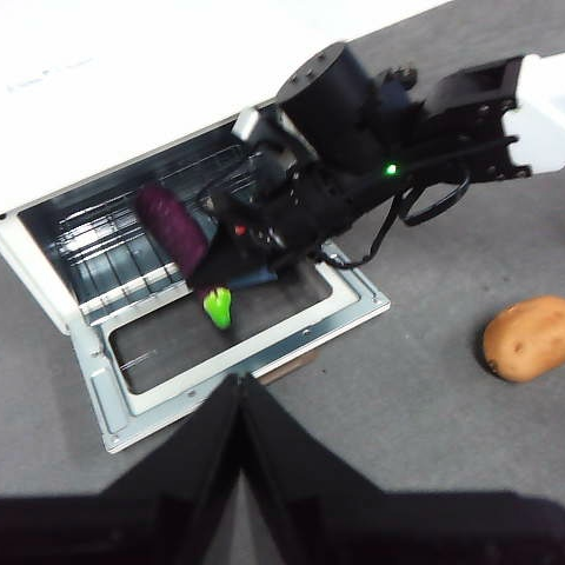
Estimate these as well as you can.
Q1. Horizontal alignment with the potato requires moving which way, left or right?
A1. Right

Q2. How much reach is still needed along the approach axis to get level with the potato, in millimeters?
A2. About 302 millimetres

